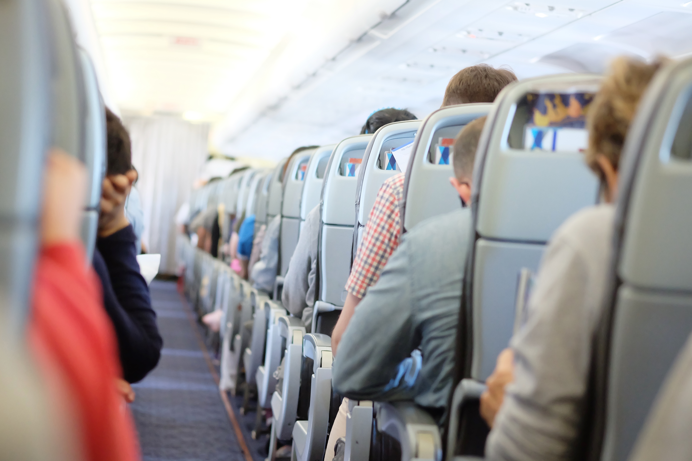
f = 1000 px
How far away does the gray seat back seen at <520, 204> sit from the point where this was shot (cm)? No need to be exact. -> 224
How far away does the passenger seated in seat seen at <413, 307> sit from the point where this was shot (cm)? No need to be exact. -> 251
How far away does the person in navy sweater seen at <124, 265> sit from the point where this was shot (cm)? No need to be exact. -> 240
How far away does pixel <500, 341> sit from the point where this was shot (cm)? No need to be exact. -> 234
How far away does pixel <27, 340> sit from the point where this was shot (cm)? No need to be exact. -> 156
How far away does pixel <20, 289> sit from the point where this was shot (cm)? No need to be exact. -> 157
